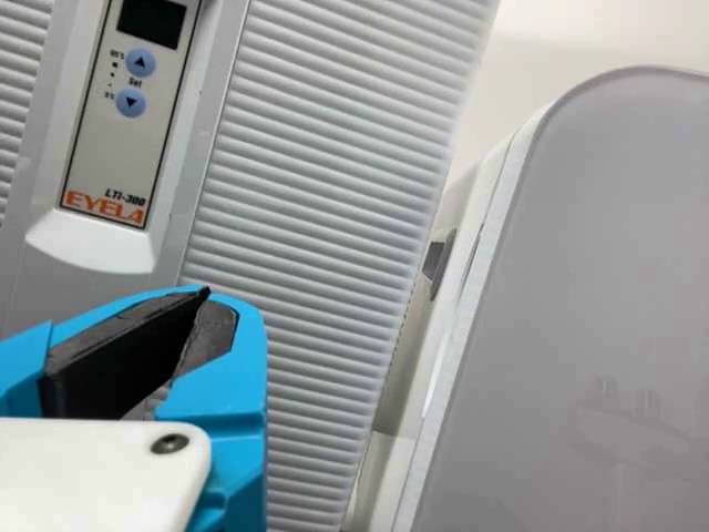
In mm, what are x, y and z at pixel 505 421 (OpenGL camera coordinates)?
(64, -66, -212)

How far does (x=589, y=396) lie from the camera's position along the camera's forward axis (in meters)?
0.21

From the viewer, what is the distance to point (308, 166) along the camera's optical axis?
23.7cm

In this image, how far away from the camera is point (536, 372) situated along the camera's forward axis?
0.692 feet

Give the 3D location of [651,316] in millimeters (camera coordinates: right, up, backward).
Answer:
(126, -22, -213)

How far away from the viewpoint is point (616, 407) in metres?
0.21

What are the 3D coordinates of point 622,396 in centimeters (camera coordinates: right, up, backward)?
(11.5, -5.6, -21.5)

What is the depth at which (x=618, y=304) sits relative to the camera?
0.693 feet

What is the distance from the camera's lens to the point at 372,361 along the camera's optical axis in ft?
0.84

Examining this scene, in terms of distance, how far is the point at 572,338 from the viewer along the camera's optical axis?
0.692ft

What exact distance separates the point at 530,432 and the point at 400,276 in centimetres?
9.2

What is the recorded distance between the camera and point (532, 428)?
0.21 m

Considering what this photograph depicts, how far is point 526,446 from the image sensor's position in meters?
0.21
